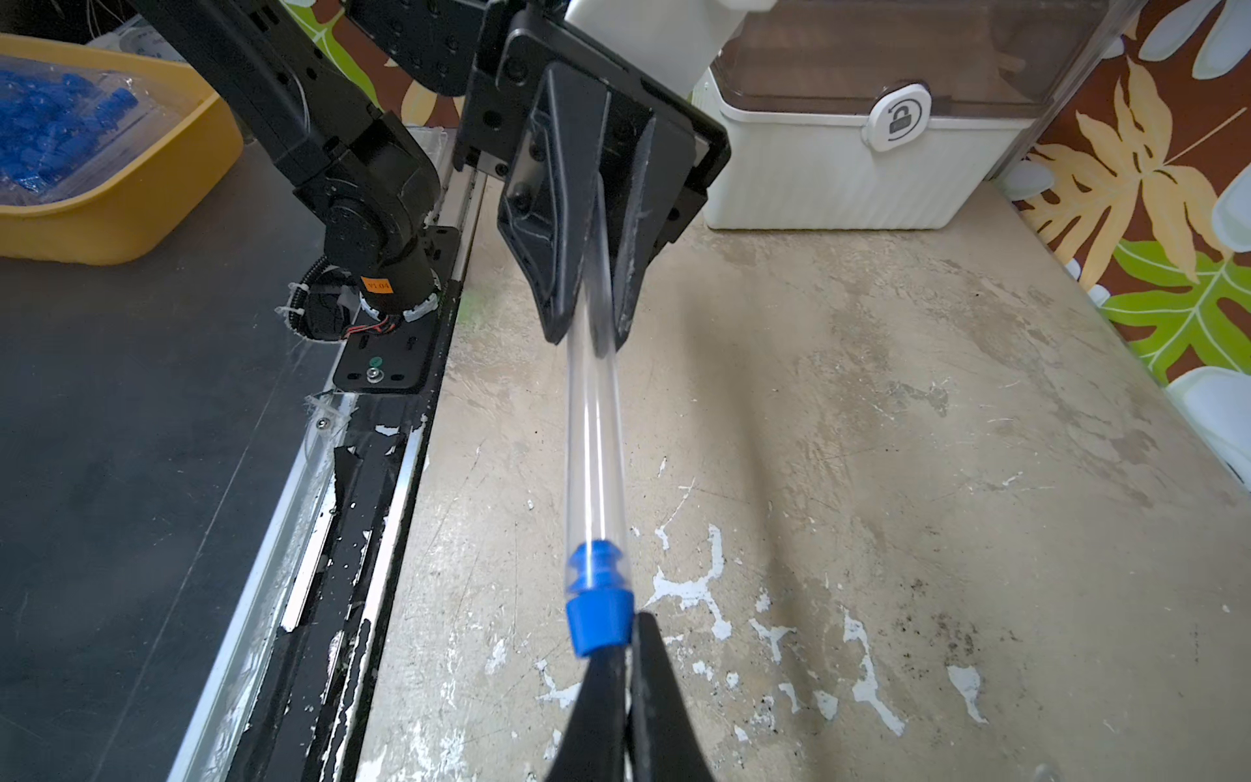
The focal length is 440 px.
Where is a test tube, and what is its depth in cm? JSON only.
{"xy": [597, 609], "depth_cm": 8.4}
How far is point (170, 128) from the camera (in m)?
0.461
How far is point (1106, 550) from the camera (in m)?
0.342
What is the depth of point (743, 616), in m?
0.300
